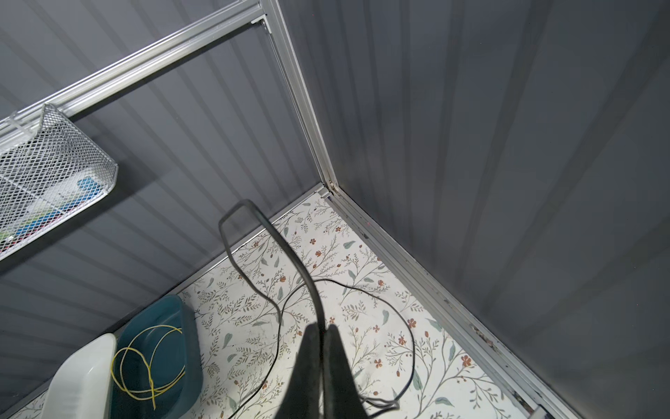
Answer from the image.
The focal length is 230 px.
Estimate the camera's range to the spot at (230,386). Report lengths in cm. I'd estimate 47.8 cm.
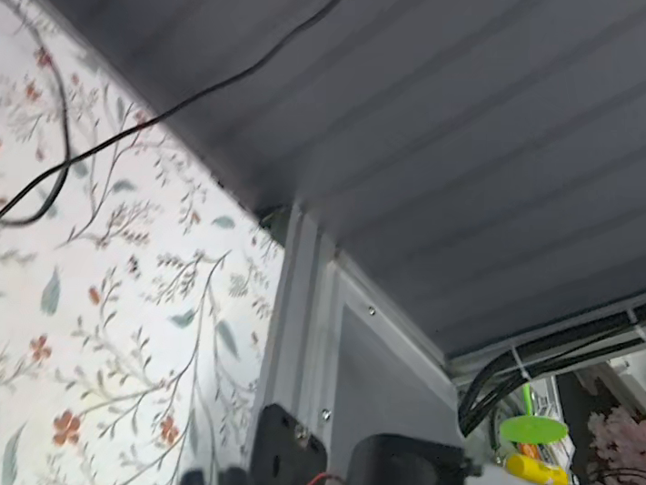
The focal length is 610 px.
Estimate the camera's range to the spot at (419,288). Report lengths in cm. I'd estimate 72.0 cm.
